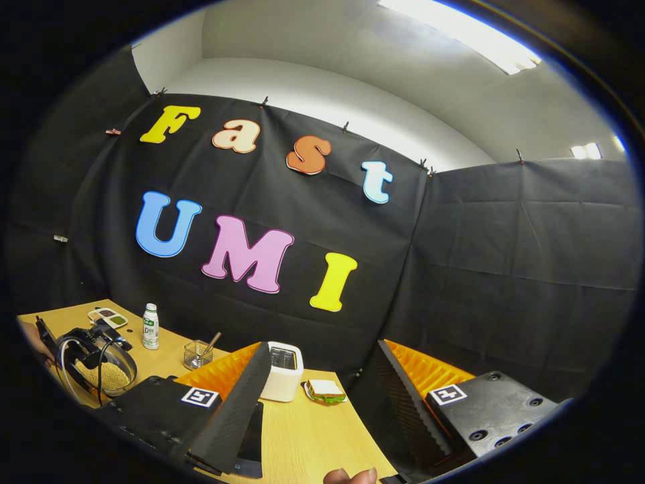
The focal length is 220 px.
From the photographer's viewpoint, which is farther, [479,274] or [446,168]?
[446,168]

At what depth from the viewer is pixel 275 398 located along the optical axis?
0.473 m

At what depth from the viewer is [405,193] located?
1.180 metres

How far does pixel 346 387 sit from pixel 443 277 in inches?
36.41

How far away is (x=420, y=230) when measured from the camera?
1153mm

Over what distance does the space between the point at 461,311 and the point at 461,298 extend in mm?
66

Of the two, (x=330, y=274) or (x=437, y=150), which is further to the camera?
(x=437, y=150)

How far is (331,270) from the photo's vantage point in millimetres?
1040

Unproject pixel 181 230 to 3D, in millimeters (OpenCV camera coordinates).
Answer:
(-673, -68, 871)

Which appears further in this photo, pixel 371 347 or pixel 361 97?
pixel 361 97

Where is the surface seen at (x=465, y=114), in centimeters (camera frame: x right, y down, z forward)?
(129.4, -132.4, 129.9)

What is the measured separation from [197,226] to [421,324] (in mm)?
1198

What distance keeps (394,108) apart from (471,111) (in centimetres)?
75.8

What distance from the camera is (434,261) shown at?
99.8 centimetres

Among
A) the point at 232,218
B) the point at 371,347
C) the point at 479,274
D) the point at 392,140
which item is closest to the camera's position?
the point at 479,274

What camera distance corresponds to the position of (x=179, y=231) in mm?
867

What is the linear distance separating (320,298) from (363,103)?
1.564m

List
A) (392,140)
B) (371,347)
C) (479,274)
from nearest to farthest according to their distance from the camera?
1. (479,274)
2. (371,347)
3. (392,140)

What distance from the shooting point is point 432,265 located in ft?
3.272

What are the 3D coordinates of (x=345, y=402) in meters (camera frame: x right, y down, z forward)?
(0.080, 0.623, 0.542)

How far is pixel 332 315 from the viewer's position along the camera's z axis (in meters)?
1.029

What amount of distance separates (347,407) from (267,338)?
56.1 centimetres

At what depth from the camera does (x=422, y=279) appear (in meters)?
1.018
